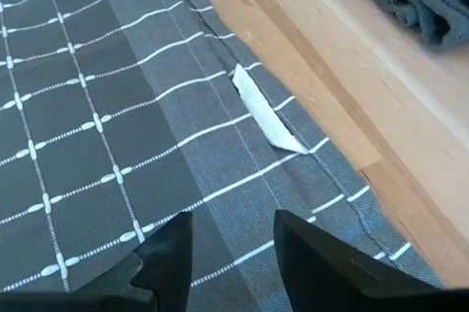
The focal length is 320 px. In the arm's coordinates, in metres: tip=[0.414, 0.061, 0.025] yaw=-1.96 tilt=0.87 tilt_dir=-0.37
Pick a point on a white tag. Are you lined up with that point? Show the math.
White tag: pixel (266, 120)
Going straight down, the gripper lands at: (233, 252)
Offset right in the picture ≈ 0.021 m
Offset up in the picture ≈ 0.070 m
Picture right, in the arm's axes = (cos(yaw), sin(yaw)) = (cos(-1.96), sin(-1.96)) = (-0.379, -0.925)
Picture up, in the arm's axes = (-sin(yaw), cos(yaw)) = (0.925, -0.379)
Move = offset right · picture right + offset up · picture up = 0.021 · (-0.379, -0.925) + 0.070 · (0.925, -0.379) = (0.057, -0.046) m
Goal = tip + move = (0.414, 0.061) + (0.057, -0.046) = (0.471, 0.015) m
Length of the move = √(0.057² + (-0.046)²) = 0.073 m
Lined up (within 0.02 m)? 0.073 ≥ 0.02, so no
